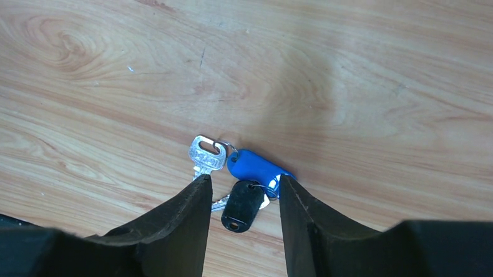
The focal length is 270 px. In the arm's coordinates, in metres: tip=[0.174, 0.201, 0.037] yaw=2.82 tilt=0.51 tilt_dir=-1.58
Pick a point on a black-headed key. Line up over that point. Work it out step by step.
Black-headed key: at (247, 194)
Going straight down, the gripper lands at: (243, 162)
Gap right in the image ≈ 0.004 m
Gap up in the image ≈ -0.021 m
Image right, in the arm's axes = (cos(yaw), sin(yaw)) = (cos(2.82), sin(2.82)) = (-0.949, 0.316)
Image up, in the arm's axes = (-sin(yaw), cos(yaw)) = (-0.316, -0.949)
Move = gap right · image right + gap up · image up = 0.004 · (-0.949, 0.316) + (-0.021) · (-0.316, -0.949) = (0.003, 0.021) m
Goal = tip + move = (0.174, 0.201) + (0.003, 0.021) = (0.177, 0.222) m
Distance to move = √(0.003² + 0.021²) = 0.021 m
Lined up before the move (within 0.02 m)? 0.021 ≥ 0.02, so no
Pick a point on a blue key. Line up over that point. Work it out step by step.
Blue key: at (251, 168)
Going straight down, the gripper lands at: (243, 162)
Gap right in the image ≈ 0.005 m
Gap up in the image ≈ -0.003 m
Image right, in the arm's axes = (cos(yaw), sin(yaw)) = (cos(2.82), sin(2.82)) = (-0.949, 0.316)
Image up, in the arm's axes = (-sin(yaw), cos(yaw)) = (-0.316, -0.949)
Move = gap right · image right + gap up · image up = 0.005 · (-0.949, 0.316) + (-0.003) · (-0.316, -0.949) = (-0.004, 0.004) m
Goal = tip + move = (0.174, 0.201) + (-0.004, 0.004) = (0.170, 0.205) m
Distance to move = √((-0.004)² + 0.004²) = 0.006 m
Lined up before the move (within 0.02 m)? 0.006 < 0.02, so yes
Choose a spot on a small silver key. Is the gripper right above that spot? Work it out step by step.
Small silver key: at (208, 161)
Going straight down, the gripper lands at: (243, 162)
Gap right in the image ≈ -0.022 m
Gap up in the image ≈ -0.002 m
Image right, in the arm's axes = (cos(yaw), sin(yaw)) = (cos(2.82), sin(2.82)) = (-0.949, 0.316)
Image up, in the arm's axes = (-sin(yaw), cos(yaw)) = (-0.316, -0.949)
Move = gap right · image right + gap up · image up = -0.022 · (-0.949, 0.316) + (-0.002) · (-0.316, -0.949) = (0.022, -0.005) m
Goal = tip + move = (0.174, 0.201) + (0.022, -0.005) = (0.196, 0.196) m
Distance to move = √(0.022² + (-0.005)²) = 0.023 m
Lined up (within 0.02 m)? 0.023 ≥ 0.02, so no
